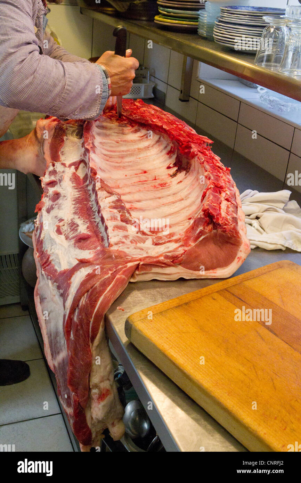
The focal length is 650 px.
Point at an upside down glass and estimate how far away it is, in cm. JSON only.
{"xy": [272, 43], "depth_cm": 191.8}
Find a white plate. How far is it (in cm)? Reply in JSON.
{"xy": [253, 10], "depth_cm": 209.3}
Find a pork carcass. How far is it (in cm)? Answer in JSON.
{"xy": [122, 237], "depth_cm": 183.2}
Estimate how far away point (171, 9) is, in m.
2.461
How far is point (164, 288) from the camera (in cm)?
177.5
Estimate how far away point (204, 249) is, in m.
1.825
